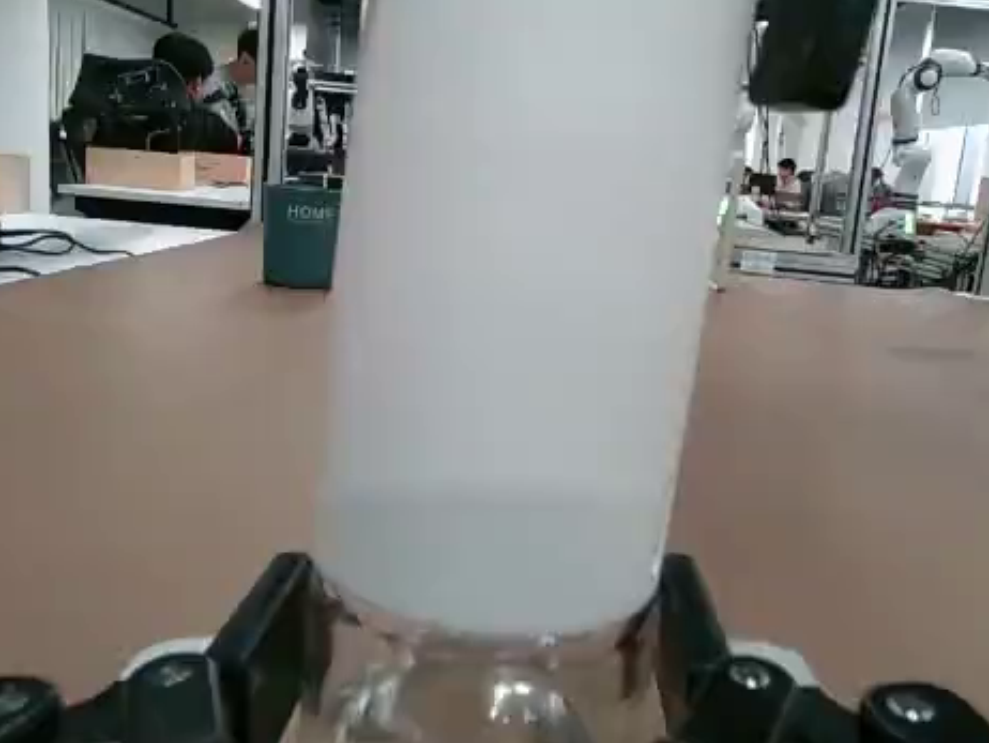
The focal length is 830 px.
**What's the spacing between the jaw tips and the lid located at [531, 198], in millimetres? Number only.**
80

